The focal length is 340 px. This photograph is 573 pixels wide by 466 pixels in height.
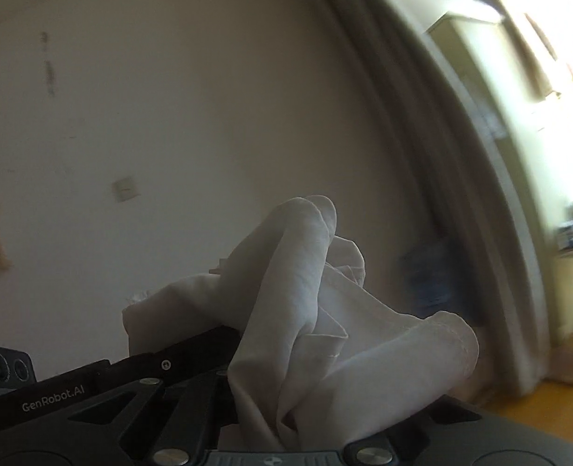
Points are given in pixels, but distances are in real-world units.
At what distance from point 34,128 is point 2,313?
731 millimetres

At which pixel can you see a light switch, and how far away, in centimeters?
[126, 188], 116.7 centimeters

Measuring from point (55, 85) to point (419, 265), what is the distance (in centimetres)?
166.2

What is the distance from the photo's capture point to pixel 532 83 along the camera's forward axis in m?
1.36

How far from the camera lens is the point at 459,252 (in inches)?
49.53

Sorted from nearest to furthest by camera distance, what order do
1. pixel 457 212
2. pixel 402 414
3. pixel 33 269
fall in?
pixel 402 414, pixel 33 269, pixel 457 212

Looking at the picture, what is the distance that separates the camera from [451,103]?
3.675 feet

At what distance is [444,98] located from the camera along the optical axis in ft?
3.72

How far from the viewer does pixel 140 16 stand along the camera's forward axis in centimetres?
127.0

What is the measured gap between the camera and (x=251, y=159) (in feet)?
4.21

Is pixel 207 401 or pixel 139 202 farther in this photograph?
pixel 139 202

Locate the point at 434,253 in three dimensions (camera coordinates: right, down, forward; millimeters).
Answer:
(569, 66, 1267)

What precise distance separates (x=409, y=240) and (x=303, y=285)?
137.4cm

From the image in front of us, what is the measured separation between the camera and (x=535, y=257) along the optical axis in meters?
1.12

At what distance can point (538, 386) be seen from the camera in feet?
3.67

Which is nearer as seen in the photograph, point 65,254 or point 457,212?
point 65,254

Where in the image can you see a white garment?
[305, 309]

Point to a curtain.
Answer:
[438, 164]

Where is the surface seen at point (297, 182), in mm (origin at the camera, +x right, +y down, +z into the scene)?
(40, -189, 1305)

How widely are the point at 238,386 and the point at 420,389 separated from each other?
0.04 metres
